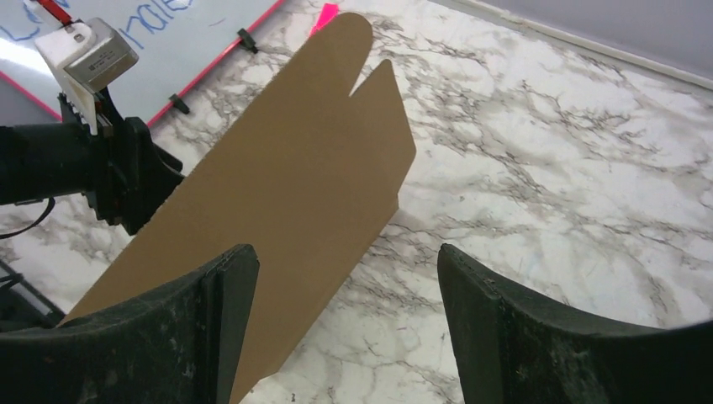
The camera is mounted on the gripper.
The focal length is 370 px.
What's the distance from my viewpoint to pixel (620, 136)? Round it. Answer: Maybe 49 cm.
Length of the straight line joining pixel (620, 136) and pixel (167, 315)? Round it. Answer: roughly 58 cm
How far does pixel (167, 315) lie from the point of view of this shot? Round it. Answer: About 8 cm from the camera.
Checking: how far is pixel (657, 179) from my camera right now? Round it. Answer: Roughly 46 cm.
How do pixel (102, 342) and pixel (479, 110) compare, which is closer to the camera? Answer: Should be pixel (102, 342).
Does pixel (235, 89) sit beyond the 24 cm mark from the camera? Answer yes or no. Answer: Yes.
